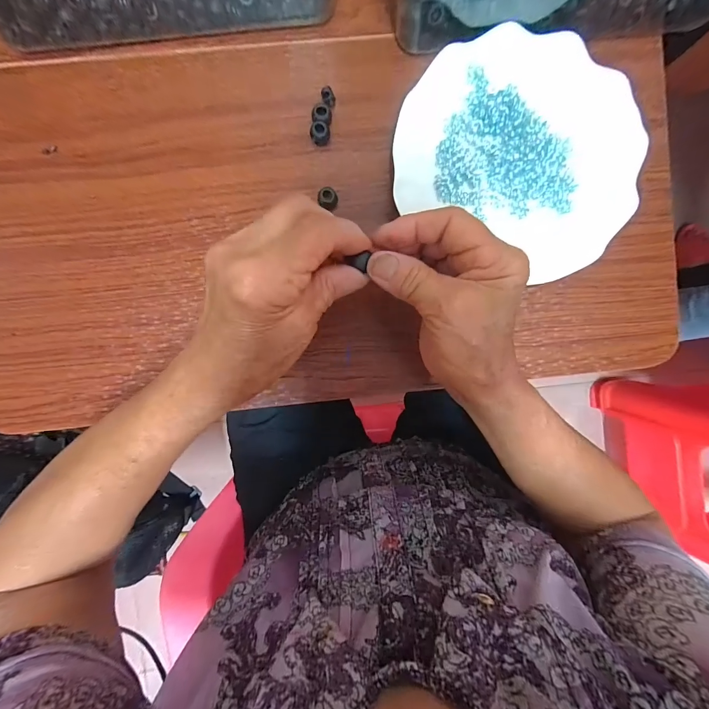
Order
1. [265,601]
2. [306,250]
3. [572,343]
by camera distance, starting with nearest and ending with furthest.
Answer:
[306,250] → [265,601] → [572,343]

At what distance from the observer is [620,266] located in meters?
0.280

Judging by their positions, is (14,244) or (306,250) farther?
(14,244)

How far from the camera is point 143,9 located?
0.782 ft

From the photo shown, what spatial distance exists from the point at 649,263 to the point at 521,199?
0.411 feet

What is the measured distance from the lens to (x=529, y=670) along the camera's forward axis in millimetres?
150

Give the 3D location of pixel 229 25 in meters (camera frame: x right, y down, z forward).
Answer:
(-0.096, -0.253, 0.254)

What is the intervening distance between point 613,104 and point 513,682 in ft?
1.225

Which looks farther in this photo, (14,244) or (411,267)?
(14,244)

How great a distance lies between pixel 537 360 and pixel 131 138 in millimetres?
379

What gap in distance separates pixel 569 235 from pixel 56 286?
1.321ft

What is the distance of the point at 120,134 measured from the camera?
264mm

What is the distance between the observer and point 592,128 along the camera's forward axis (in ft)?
0.839

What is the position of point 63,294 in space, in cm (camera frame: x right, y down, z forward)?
(-22.8, -4.7, 25.9)

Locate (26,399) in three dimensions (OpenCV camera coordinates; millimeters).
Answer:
(-267, 37, 268)

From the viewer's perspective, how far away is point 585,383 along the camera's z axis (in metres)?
0.854

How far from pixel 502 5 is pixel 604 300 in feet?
0.766

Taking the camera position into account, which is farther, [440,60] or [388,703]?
[440,60]

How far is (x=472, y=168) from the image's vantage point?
0.264 m

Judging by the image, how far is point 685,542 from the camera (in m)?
0.655

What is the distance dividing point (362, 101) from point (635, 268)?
0.268m

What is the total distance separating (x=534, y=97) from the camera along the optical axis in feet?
0.840

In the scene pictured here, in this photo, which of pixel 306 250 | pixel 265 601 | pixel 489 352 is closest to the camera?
pixel 306 250
